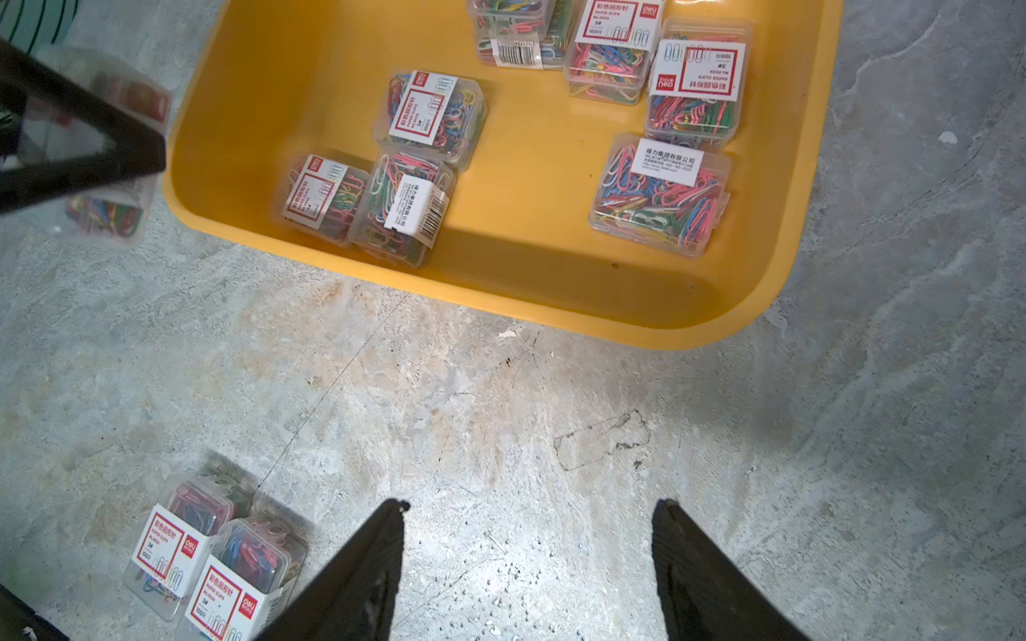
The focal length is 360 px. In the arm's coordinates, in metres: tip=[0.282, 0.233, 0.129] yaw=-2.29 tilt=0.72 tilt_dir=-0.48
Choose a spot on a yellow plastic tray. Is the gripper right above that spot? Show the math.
Yellow plastic tray: pixel (286, 92)
Going straight down, the gripper lands at: (565, 458)
Offset right in the picture ≈ -0.216 m
Offset up in the picture ≈ 0.254 m
Picture right, in the arm's axes = (cos(yaw), sin(yaw)) = (cos(-2.29), sin(-2.29)) = (-0.659, -0.752)
Picture up, in the arm's axes = (-sin(yaw), cos(yaw)) = (0.752, -0.659)
Move = offset right * picture right + offset up * picture up = -0.216 * (-0.659, -0.752) + 0.254 * (0.752, -0.659) = (0.333, -0.005) m
Goal = tip + move = (0.282, 0.233) + (0.333, -0.005) = (0.615, 0.228) m
Length of the move = sqrt(0.333^2 + (-0.005)^2) = 0.333 m
Lined up (within 0.02 m)? 0.333 >= 0.02, so no
